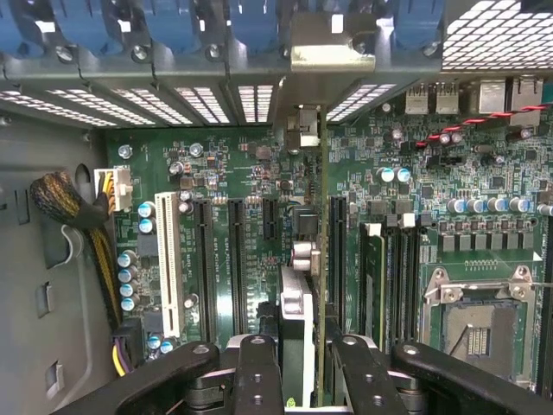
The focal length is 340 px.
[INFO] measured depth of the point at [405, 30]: 9 cm
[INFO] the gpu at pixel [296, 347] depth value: 12 cm
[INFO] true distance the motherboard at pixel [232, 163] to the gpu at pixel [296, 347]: 12 cm
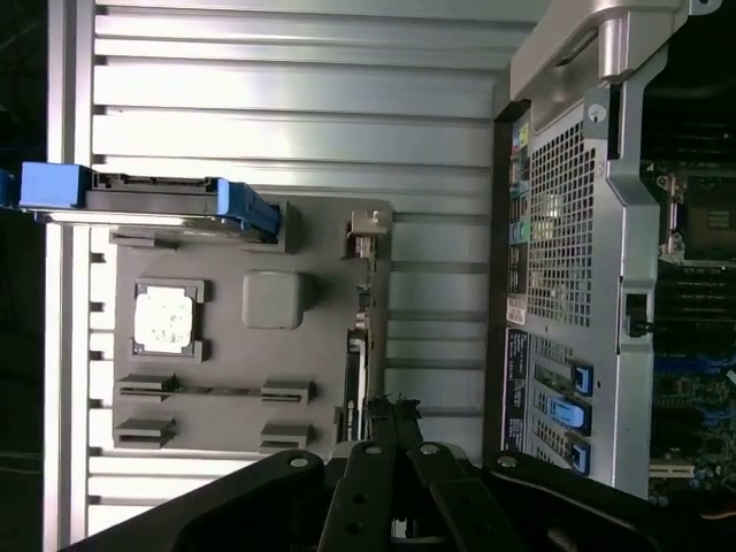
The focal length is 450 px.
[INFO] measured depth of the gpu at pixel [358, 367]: 29 cm
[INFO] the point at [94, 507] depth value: 37 cm
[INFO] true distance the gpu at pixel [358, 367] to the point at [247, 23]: 29 cm
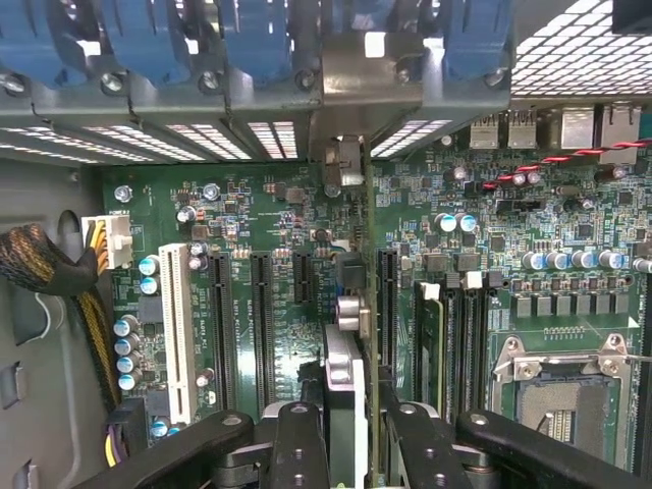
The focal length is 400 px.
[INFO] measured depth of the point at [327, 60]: 8 cm
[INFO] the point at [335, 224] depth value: 20 cm
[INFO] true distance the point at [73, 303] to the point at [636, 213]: 28 cm
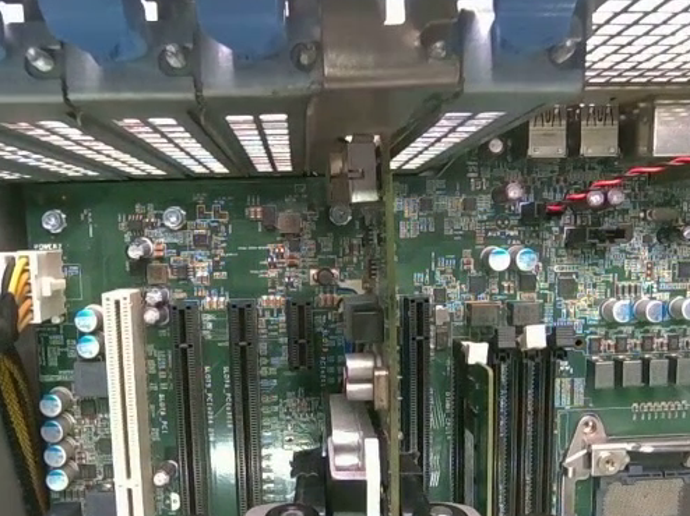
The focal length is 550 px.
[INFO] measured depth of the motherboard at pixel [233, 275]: 19 cm
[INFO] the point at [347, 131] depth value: 12 cm
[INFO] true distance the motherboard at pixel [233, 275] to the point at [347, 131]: 9 cm
